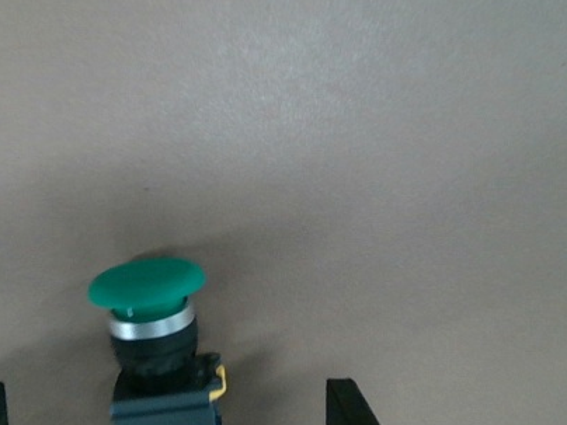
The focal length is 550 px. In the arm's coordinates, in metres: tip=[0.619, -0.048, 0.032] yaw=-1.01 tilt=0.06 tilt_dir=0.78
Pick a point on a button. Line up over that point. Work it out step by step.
Button: pixel (160, 414)
Going straight down, the gripper lands at: (171, 361)
Offset right in the picture ~ -0.003 m
Offset up in the picture ~ -0.017 m
Picture right, in the arm's axes = (cos(yaw), sin(yaw)) = (cos(-1.01), sin(-1.01)) = (0.532, -0.847)
Picture up, in the arm's axes = (-sin(yaw), cos(yaw)) = (0.847, 0.532)
Move = offset right * picture right + offset up * picture up = -0.003 * (0.532, -0.847) + (-0.017) * (0.847, 0.532) = (-0.016, -0.007) m
Target = tip + move = (0.619, -0.048) + (-0.016, -0.007) = (0.603, -0.055) m
Length of the move = sqrt((-0.016)**2 + (-0.007)**2) = 0.017 m
Already lined up (within 0.02 m)? 0.017 < 0.02, so yes
